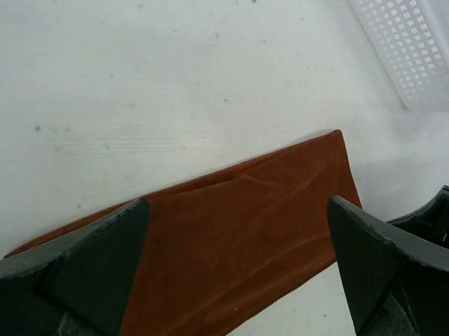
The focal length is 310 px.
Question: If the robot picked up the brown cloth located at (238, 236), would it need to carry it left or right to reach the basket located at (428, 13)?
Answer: right

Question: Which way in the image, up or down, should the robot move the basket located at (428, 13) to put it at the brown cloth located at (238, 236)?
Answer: down

